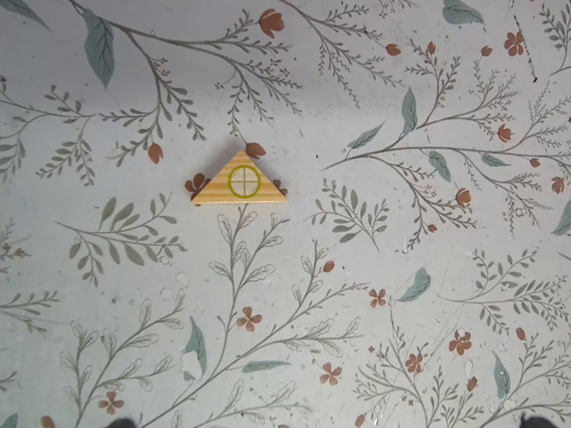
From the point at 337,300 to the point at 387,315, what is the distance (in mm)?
36

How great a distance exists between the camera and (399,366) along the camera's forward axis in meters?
0.263

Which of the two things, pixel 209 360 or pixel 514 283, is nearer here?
pixel 209 360

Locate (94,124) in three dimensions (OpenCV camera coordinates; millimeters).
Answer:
(-106, -48, 243)

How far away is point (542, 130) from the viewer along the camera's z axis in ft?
0.890

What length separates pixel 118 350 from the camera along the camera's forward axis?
0.246 meters

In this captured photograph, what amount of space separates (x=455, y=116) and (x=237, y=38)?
15.1 centimetres

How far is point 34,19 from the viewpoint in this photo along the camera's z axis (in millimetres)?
240

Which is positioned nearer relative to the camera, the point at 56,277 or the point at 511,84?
the point at 56,277

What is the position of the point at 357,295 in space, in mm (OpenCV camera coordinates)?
(48, 50, 259)

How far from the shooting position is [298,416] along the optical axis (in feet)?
0.841

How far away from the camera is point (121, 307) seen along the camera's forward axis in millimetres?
246

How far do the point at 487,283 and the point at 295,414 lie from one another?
155 mm

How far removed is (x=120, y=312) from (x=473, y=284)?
8.88 inches

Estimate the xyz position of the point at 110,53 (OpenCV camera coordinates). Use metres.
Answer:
(-0.097, -0.085, 0.244)

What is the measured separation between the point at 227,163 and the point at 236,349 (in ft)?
0.348

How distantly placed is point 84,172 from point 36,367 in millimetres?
104

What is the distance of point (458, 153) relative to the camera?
26.5 cm

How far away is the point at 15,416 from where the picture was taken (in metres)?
0.241

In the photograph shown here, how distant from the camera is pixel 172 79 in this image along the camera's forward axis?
0.247 metres
